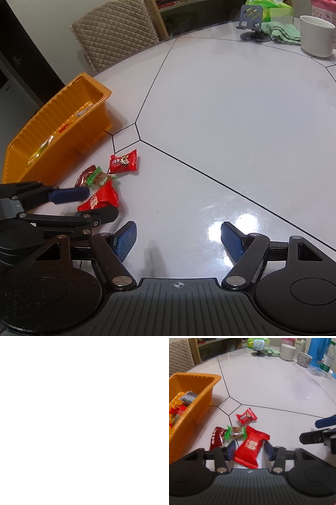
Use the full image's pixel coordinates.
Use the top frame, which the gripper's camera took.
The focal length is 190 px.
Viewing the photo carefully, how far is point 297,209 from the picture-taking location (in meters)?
0.163

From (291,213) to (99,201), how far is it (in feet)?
0.691

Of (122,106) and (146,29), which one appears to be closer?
(122,106)

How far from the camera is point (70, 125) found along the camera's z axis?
261 millimetres

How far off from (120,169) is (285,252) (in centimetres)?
21.9

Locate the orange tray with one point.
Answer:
(50, 129)

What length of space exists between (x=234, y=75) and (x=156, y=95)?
0.148 metres

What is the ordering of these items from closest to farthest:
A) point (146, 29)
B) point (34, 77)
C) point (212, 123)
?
point (212, 123), point (146, 29), point (34, 77)

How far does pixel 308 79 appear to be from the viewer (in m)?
0.252

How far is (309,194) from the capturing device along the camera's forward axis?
165mm

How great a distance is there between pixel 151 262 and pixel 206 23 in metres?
1.487

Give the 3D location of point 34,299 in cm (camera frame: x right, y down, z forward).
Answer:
(-4.2, 3.9, 3.8)

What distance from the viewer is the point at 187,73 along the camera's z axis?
13.99 inches

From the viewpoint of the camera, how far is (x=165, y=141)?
10.67 inches

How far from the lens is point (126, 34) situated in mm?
901

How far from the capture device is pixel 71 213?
261 mm

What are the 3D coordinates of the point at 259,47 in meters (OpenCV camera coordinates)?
(0.206, -0.286, 0.349)

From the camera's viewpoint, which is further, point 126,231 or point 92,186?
point 92,186

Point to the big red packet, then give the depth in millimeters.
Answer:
(100, 200), 212 millimeters
